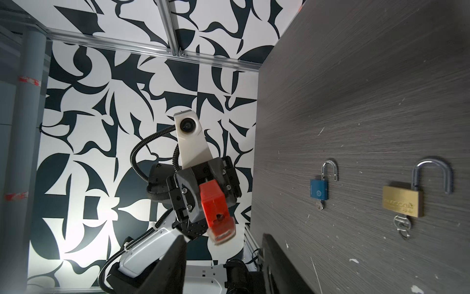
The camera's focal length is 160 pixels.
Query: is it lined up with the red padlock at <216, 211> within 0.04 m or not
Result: Yes.
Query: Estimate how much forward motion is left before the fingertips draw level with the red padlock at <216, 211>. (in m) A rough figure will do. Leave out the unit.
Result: 0.04
